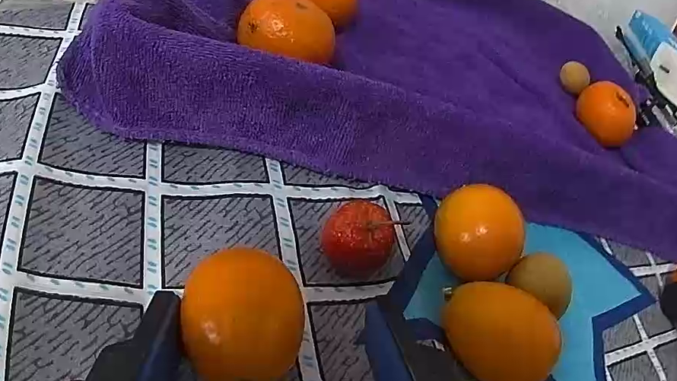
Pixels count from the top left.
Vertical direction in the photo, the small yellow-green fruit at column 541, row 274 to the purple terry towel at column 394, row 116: up.
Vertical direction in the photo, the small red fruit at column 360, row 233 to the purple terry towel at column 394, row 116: up.
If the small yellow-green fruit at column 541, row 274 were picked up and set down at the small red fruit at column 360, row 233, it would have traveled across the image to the left.
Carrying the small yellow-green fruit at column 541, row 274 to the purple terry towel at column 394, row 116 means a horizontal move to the left in the frame.
